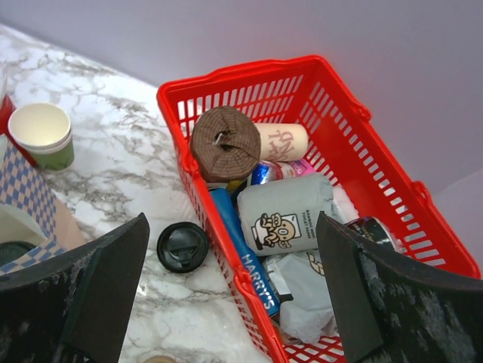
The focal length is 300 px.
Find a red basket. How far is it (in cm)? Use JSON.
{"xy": [299, 90], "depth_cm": 58.8}
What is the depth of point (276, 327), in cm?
40.2
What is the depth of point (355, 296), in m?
0.098
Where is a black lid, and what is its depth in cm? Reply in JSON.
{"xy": [182, 249], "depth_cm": 54.8}
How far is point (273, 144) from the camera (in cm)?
57.7
